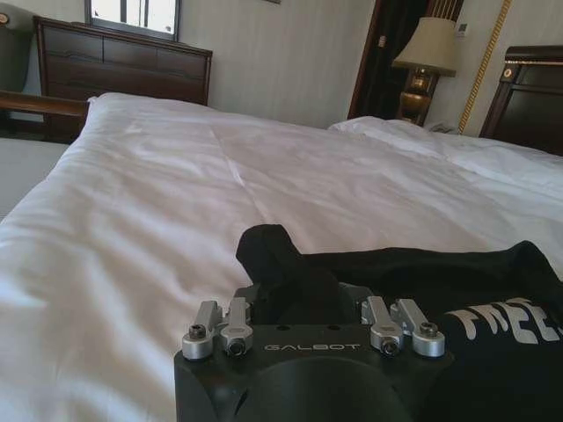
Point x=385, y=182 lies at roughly 77.4 cm from the camera.
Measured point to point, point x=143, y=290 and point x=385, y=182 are 60.9 cm apart.
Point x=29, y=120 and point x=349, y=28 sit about 294.8 cm from each other.
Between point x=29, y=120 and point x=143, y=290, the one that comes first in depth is point x=143, y=290.
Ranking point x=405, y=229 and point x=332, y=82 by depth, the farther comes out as point x=332, y=82.
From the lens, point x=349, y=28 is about 340.5 cm away.
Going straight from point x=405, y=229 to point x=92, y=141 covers 63.2 cm.
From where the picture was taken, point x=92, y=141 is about 71.1 cm away.
